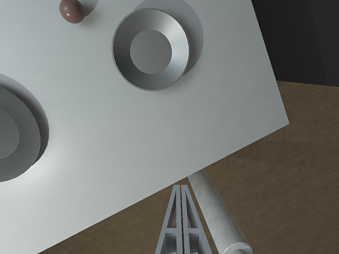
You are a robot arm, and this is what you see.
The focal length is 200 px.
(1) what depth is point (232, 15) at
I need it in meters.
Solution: 0.401
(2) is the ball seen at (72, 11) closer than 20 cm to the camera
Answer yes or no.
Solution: no
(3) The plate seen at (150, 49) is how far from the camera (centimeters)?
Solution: 39.6
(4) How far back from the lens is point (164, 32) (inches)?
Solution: 15.3
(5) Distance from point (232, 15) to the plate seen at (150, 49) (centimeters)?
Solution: 17.7
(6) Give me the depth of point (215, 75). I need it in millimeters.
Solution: 430
